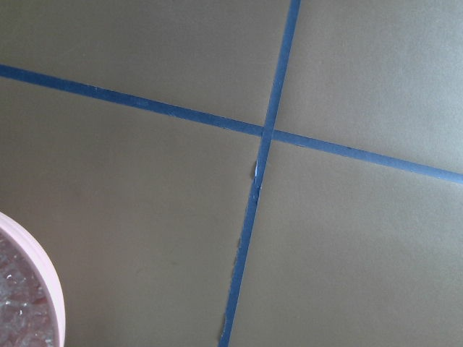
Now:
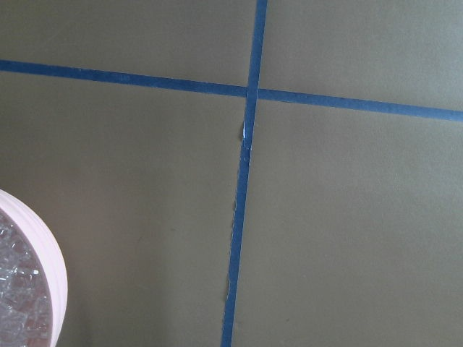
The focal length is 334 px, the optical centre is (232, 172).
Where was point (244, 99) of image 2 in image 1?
[260, 138]
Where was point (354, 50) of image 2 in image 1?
[364, 104]
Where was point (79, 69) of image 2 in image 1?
[96, 88]
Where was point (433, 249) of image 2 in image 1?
[415, 295]
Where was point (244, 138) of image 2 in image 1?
[256, 176]
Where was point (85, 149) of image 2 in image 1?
[91, 171]
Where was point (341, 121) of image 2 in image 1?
[346, 170]
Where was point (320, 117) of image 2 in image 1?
[327, 163]
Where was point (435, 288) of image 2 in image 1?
[413, 333]
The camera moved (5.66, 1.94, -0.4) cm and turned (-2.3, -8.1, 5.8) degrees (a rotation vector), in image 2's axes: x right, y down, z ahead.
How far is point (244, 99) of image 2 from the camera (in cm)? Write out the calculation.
In image 1: (260, 138)
Lens distortion: small
With the camera's turn undone = (260, 138) rotated by (2.3, 8.1, -5.8) degrees = (304, 118)
Shift in x = 304 − 244 = 60 px
Pixels from centre = 304 − 232 = 72 px
Depth = (focal length × move right − pixels from centre × move ahead) / shift = (334 × 5.66 − 72 × (-0.4)) / 60 = (1890.44 − (-28.8)) / 60 = 1919.24 / 60 = 32.0 cm
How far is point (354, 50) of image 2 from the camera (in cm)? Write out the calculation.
In image 1: (364, 104)
Lens distortion: small
With the camera's turn undone = (364, 104) rotated by (2.3, 8.1, -5.8) degrees = (415, 68)
Shift in x = 415 − 354 = 61 px
Pixels from centre = 415 − 232 = 183 px
Depth = (focal length × move right − pixels from centre × move ahead) / shift = (334 × 5.66 − 183 × (-0.4)) / 61 = (1890.44 − (-73.2)) / 61 = 1963.64 / 61 = 32.2 cm
